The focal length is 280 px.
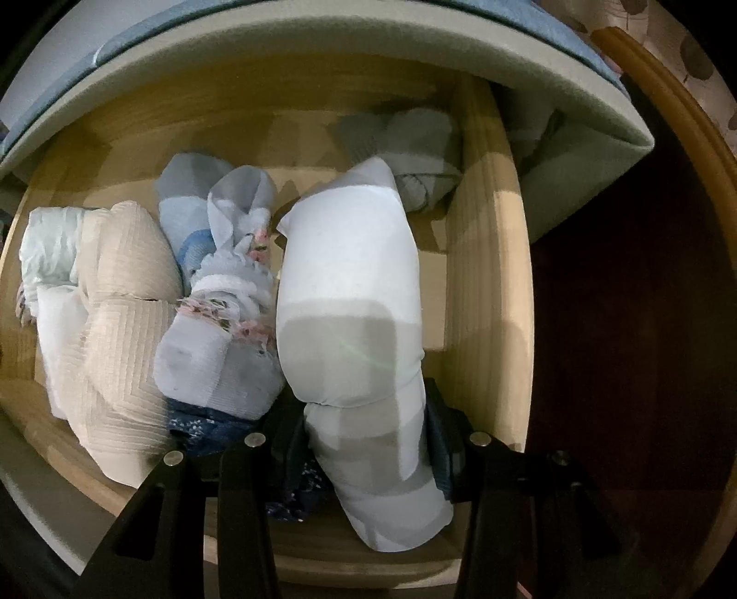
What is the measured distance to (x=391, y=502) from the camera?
9.4cm

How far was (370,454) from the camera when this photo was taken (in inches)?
3.71

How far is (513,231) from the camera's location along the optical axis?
0.326 ft

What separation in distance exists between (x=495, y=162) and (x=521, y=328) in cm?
7.4

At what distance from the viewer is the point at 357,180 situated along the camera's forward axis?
0.351 feet

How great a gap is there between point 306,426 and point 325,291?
1.99 inches

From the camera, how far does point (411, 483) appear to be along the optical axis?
9.4 centimetres

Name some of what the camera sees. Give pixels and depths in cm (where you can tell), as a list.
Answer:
- wooden drawer (483,258)
- beige ribbed knit roll (124,323)
- white rolled garment (349,295): 9.7 cm

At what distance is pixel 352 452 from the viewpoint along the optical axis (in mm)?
95

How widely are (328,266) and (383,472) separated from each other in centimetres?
7.8

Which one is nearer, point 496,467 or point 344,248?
point 496,467

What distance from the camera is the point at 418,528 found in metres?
0.094

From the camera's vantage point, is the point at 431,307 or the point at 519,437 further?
the point at 431,307

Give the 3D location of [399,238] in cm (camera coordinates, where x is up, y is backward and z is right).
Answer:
(2.8, -10.5, 1.2)

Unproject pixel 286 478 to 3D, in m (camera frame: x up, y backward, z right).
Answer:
(-0.047, -0.070, -0.023)

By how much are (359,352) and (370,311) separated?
0.047 ft

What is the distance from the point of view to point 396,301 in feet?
0.327
